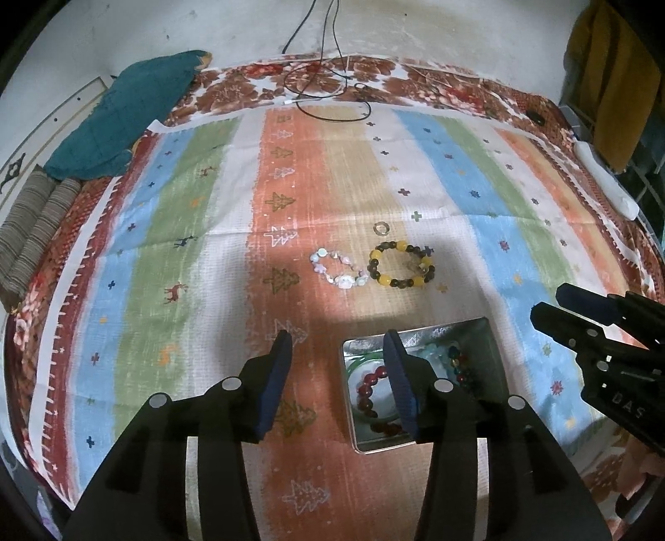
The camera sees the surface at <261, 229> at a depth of 32.7 cm.
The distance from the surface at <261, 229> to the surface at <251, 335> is 14.6 cm.
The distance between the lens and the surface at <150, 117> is 46.1 cm.
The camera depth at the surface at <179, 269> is 28.8 cm.
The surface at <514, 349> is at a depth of 24.9 cm.
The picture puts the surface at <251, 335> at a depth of 24.9 cm.
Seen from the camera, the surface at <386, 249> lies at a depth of 32.2 cm.
